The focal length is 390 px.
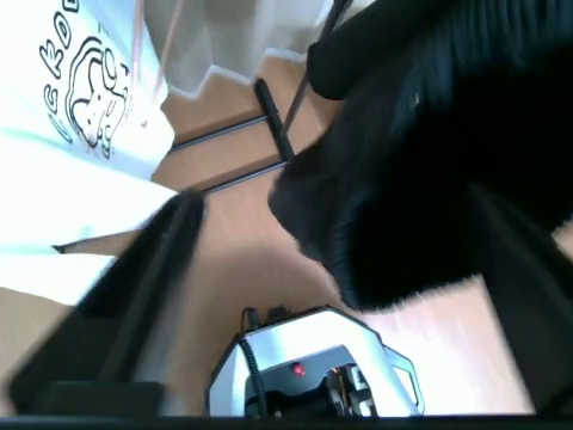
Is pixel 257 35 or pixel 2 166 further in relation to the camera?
pixel 257 35

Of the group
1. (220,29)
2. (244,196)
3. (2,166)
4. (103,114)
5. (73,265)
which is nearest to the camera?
(2,166)

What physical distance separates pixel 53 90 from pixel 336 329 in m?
0.795

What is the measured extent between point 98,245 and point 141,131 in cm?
57.7

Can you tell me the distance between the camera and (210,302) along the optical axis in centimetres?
118.2

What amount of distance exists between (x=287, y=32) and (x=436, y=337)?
1.085 metres

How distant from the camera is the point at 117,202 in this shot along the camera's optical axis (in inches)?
19.85

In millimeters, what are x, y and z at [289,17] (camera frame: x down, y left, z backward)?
(-557, -9, -1097)

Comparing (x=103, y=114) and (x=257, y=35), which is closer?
(x=103, y=114)

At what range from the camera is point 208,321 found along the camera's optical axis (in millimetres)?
1175

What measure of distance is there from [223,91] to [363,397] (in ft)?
3.239

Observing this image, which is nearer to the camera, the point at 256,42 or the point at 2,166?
the point at 2,166

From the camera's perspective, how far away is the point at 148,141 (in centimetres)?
76.2

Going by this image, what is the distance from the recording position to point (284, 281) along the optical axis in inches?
47.92

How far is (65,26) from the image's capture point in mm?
409

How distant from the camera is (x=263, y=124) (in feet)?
4.162

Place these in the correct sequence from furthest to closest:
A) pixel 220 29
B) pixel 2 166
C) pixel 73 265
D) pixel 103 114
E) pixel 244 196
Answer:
pixel 244 196 → pixel 220 29 → pixel 103 114 → pixel 73 265 → pixel 2 166

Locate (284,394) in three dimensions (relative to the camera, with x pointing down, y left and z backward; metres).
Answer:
(0.440, 0.004, -0.954)

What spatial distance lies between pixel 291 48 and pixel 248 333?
89.8 centimetres

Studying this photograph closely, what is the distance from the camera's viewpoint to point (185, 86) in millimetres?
1176

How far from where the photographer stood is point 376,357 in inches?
39.45

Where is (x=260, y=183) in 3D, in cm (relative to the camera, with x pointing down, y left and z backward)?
(-10.1, 8.1, -124.5)

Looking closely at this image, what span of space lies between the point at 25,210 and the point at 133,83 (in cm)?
35.5
